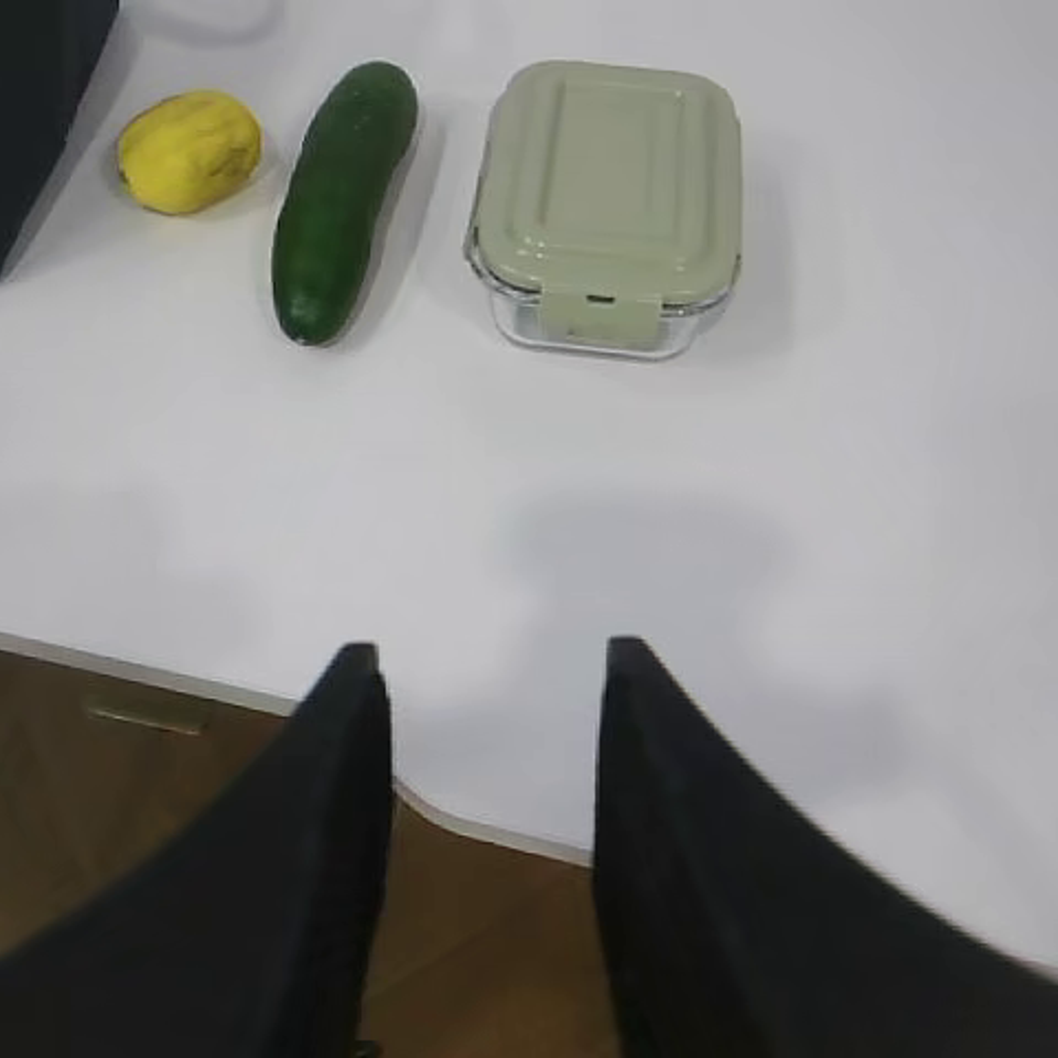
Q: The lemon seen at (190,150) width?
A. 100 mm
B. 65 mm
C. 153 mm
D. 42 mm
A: B
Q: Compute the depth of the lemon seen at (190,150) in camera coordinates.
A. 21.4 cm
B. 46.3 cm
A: B
